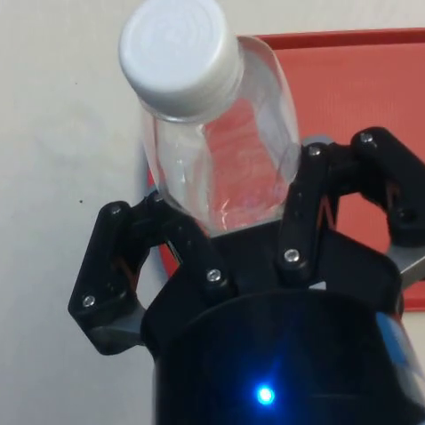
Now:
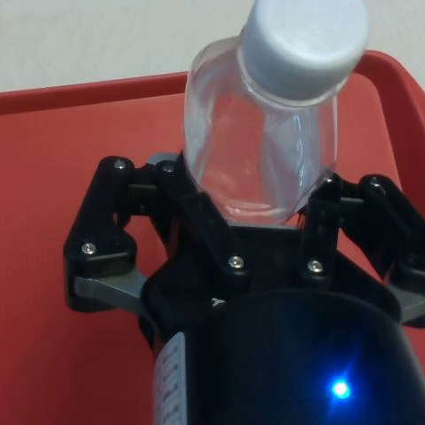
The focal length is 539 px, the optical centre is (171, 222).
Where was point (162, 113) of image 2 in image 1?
[351, 60]
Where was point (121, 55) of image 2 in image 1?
[325, 13]
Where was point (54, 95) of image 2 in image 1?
[274, 41]
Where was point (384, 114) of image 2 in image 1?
out of view
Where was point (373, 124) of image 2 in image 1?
out of view
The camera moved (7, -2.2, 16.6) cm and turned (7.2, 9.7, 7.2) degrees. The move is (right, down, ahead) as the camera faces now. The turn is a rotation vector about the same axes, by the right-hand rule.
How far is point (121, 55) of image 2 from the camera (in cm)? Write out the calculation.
Same point in image 1: (325, 13)
Lens distortion: small
With the camera's turn undone = (325, 13) rotated by (-7.2, -9.7, -7.2) degrees = (205, 82)
Disparity in x = 205 - 121 = 84 px
Pixels from centre = 205 - 171 = 34 px
Depth = (focal length × move right - pixels from centre × move ahead) / disparity = (539 × 7 - 34 × 16.6) / 84 = (3773 - 564.4) / 84 = 3208.6 / 84 = 38.2 cm
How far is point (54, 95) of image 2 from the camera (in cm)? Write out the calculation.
Same point in image 1: (274, 41)
Lens distortion: small
With the camera's turn undone = (274, 41) rotated by (-7.2, -9.7, -7.2) degrees = (162, 110)
Disparity in x = 162 - 54 = 108 px
Pixels from centre = 162 - 171 = -9 px
Depth = (focal length × move right - pixels from centre × move ahead) / disparity = (539 × 7 - (-9) × 16.6) / 108 = (3773 - (-149.4)) / 108 = 3922.4 / 108 = 36.3 cm
